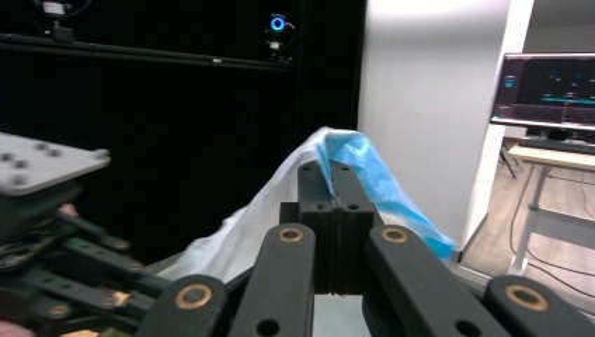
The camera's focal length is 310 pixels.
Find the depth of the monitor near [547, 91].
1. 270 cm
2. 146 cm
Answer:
2.
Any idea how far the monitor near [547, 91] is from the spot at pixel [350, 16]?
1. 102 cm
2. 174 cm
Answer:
1.
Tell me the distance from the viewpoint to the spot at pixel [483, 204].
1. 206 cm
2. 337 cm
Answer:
1.
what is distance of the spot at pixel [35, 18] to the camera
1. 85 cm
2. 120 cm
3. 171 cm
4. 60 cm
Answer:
1.
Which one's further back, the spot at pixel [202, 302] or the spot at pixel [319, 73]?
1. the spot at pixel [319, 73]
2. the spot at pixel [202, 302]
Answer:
1.
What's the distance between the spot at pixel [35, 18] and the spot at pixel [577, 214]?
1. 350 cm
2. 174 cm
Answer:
1.
